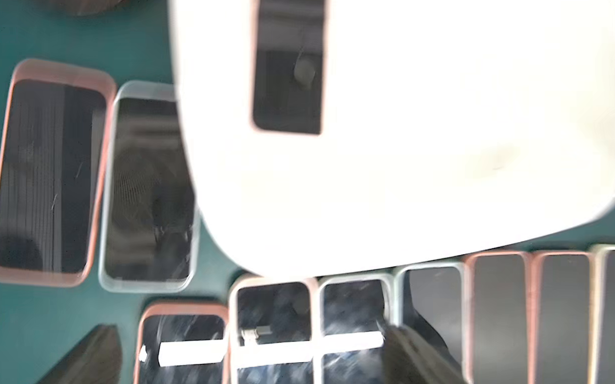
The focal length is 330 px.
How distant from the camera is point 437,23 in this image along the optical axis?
0.336 metres

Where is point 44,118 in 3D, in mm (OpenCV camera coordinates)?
(-203, -52, 226)

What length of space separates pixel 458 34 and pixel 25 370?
471mm

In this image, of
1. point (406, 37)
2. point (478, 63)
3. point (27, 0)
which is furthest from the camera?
point (478, 63)

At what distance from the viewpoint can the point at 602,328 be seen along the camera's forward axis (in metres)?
0.439

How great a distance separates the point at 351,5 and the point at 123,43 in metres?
0.203

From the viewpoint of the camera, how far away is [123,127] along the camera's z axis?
0.806 feet

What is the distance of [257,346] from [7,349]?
19.9 cm

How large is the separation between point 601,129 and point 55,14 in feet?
1.494

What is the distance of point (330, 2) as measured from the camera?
29.7 cm

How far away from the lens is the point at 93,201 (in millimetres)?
243

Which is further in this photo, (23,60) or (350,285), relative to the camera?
(350,285)

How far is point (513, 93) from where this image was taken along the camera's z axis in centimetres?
37.0

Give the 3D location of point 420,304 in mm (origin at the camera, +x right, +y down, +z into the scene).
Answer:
(103, 98, 355)

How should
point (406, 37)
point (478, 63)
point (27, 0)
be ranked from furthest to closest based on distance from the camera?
point (478, 63)
point (406, 37)
point (27, 0)

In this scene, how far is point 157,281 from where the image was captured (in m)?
0.268

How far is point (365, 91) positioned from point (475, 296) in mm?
222

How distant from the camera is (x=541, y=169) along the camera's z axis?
0.358 metres

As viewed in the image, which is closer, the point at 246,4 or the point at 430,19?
the point at 246,4

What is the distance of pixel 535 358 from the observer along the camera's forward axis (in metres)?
0.410

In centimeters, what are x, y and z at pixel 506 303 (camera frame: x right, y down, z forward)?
(19.5, 10.3, 39.0)

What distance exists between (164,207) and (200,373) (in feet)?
0.456

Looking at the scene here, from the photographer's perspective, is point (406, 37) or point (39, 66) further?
point (406, 37)
